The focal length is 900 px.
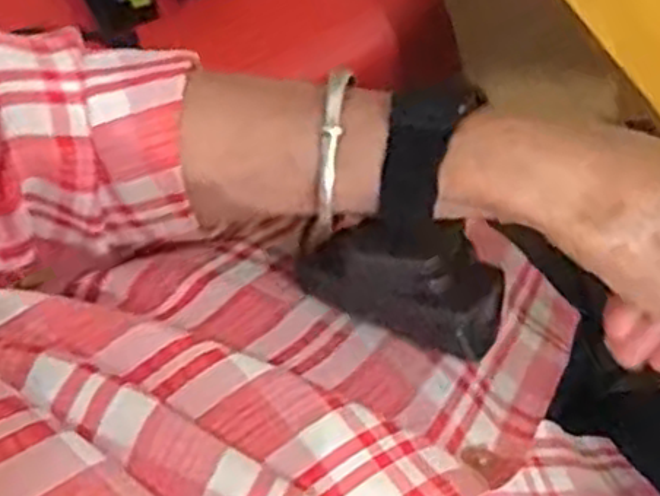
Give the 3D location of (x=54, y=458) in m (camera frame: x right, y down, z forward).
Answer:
(-0.056, 0.044, 0.198)

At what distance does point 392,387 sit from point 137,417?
101 mm

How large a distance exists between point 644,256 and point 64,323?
173 mm

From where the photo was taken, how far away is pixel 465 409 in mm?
318

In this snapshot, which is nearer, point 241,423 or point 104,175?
point 241,423

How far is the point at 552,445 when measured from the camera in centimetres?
34.2

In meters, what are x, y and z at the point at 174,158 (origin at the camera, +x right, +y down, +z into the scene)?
(-0.049, -0.029, 0.305)

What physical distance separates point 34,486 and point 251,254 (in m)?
0.172

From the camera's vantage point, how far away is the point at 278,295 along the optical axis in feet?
1.104

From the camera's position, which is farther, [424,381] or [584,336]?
[584,336]

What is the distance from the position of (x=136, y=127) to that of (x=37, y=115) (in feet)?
0.096

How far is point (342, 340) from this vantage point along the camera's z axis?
0.320 m

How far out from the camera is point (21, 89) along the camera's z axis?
0.979ft

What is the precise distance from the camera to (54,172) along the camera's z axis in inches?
11.91

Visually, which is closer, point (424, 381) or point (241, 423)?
point (241, 423)

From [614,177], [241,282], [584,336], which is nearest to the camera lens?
[614,177]

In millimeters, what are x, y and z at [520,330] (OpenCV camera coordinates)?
(81, 35, 375)

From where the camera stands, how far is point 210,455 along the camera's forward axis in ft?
0.767

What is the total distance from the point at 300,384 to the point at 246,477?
49 millimetres

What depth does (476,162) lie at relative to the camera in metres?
0.273

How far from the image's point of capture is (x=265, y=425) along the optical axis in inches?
10.59

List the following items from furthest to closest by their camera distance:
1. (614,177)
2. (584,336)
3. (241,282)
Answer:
(584,336)
(241,282)
(614,177)

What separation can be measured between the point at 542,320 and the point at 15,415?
0.256 m
